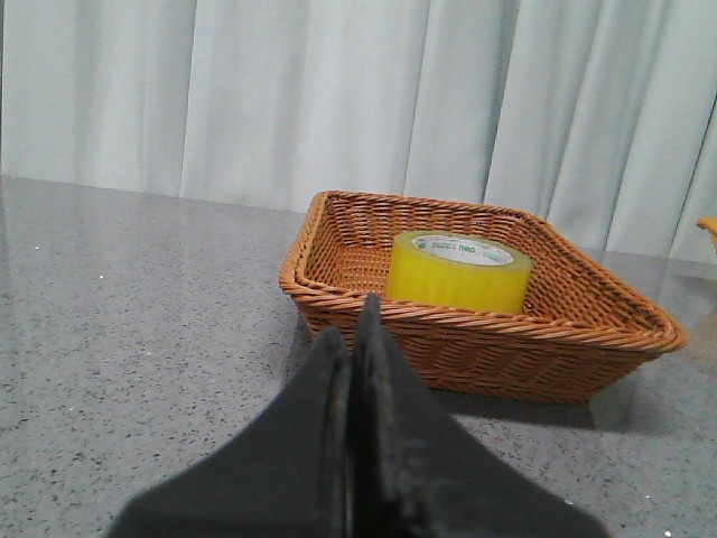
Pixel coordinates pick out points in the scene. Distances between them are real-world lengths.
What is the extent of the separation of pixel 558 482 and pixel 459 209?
14.66 inches

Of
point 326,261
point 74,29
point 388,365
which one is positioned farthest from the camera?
point 74,29

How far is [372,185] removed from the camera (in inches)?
30.73

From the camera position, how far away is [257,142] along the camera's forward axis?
0.766 m

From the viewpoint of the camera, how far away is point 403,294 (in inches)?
16.62

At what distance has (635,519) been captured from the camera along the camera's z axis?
10.15 inches

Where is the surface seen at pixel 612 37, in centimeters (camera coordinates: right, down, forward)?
(33.0, -26.9, 72.3)

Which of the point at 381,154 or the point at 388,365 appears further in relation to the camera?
the point at 381,154

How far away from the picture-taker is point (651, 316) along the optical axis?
346 mm

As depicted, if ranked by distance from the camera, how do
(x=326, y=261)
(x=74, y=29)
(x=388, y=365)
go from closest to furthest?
(x=388, y=365)
(x=326, y=261)
(x=74, y=29)

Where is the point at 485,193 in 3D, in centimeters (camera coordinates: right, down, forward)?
(17.9, -7.2, 77.8)

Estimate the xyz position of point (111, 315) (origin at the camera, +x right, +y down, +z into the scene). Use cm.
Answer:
(-17.9, 5.1, 39.8)

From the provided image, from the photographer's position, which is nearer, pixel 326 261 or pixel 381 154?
pixel 326 261

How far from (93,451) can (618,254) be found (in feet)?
2.383

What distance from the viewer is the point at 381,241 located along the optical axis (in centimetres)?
61.2

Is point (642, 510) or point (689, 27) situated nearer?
point (642, 510)

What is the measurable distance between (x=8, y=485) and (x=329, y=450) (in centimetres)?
22.6

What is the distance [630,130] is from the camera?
2.545 ft

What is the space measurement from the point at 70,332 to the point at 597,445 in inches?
13.19

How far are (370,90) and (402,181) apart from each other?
0.132 metres

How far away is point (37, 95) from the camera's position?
0.744 meters

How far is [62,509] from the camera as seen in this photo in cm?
22.2

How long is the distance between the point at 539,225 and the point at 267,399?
359 mm
